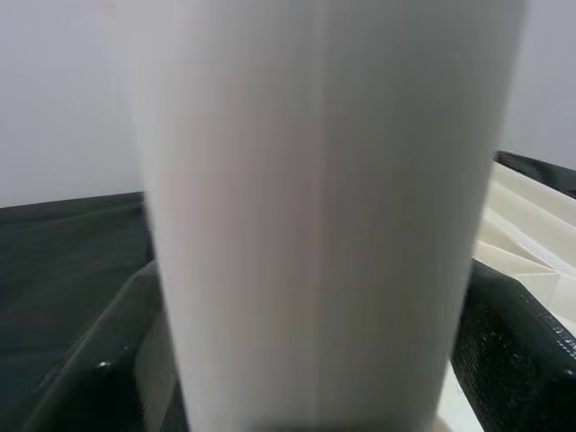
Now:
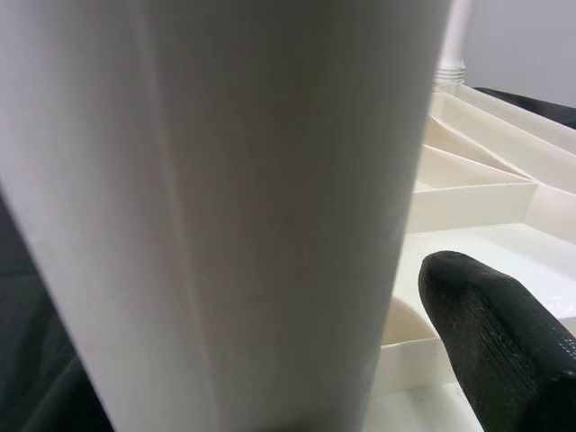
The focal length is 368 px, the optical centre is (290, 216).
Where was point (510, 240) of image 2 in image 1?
hidden
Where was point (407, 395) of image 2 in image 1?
out of view
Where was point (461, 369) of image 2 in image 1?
on the gripper
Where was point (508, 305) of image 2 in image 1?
on the gripper
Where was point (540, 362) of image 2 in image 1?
on the gripper
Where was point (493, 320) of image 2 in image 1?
on the gripper
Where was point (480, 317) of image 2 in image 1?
on the gripper
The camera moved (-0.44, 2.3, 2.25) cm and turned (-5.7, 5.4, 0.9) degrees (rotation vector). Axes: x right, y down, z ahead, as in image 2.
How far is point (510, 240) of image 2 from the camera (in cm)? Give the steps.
Same point in image 1: hidden, so can't triangulate
Estimated depth: about 20.9 cm
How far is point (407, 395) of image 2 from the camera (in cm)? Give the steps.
Same point in image 1: out of view, so can't triangulate
Estimated depth: about 11.2 cm
